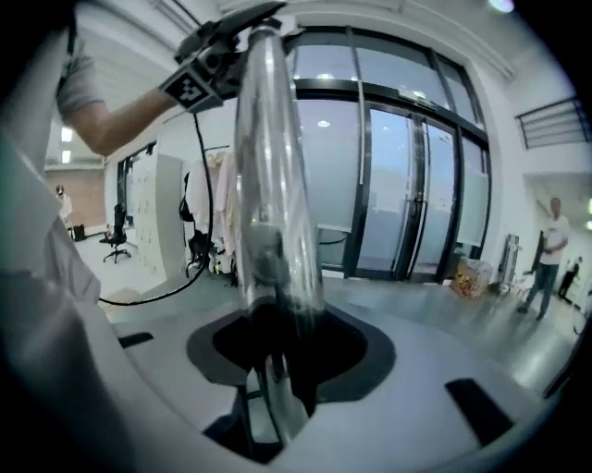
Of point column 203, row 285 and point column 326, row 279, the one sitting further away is point column 326, row 279.
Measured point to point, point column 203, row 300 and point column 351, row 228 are 191 centimeters apart.
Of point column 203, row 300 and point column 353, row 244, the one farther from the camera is point column 353, row 244.
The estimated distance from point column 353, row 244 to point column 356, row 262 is 28 centimeters.
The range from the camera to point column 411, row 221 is 159 centimeters.
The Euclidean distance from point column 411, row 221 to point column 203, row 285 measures 277 centimeters.
